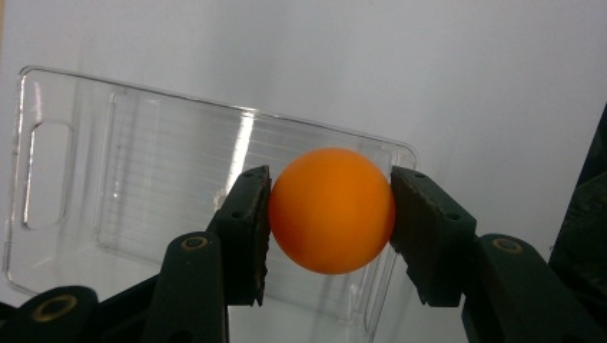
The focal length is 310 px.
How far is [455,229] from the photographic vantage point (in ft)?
0.208

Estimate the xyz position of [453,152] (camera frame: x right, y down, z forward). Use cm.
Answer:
(11.3, -1.5, 23.4)

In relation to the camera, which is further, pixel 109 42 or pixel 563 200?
pixel 109 42

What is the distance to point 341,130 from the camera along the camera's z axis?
0.803 ft

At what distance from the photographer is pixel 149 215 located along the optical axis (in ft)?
0.933

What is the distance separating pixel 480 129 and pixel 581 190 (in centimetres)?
8.2

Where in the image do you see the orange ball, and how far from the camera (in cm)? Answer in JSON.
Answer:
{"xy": [331, 210], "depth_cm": 7.5}

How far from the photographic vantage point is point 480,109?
0.745ft

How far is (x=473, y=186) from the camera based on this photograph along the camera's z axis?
23.3 centimetres

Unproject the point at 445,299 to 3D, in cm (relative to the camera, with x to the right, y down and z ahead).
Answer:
(3.2, 2.8, 6.9)

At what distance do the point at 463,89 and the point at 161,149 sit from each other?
252mm

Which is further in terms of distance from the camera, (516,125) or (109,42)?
(109,42)

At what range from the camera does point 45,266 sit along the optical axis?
31.6 cm

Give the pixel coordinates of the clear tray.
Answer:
(143, 150)

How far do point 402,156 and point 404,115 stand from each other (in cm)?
3.2

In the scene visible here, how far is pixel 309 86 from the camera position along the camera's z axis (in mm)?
247

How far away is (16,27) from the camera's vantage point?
0.289 meters

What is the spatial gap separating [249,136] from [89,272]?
216 millimetres

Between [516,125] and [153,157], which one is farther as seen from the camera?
[153,157]
